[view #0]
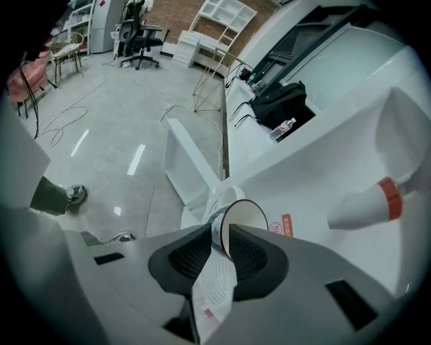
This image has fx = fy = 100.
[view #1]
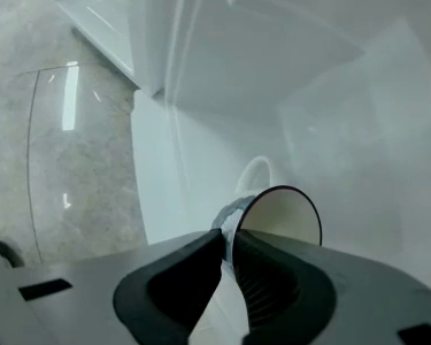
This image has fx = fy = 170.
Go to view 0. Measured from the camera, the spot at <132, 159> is 52.6 centimetres away.
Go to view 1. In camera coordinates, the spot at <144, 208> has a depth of 24.1 centimetres.
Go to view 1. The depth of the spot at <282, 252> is 6.9 centimetres.
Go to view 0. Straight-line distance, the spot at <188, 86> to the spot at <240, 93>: 82.5 centimetres.
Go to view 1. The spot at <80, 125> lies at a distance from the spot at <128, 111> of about 7.5 centimetres.
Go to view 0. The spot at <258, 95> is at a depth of 116.5 centimetres.
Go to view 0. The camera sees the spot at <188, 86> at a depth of 121.4 centimetres.
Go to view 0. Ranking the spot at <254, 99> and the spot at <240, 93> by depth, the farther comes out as the spot at <240, 93>.
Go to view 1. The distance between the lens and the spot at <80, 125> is 21.9 centimetres.
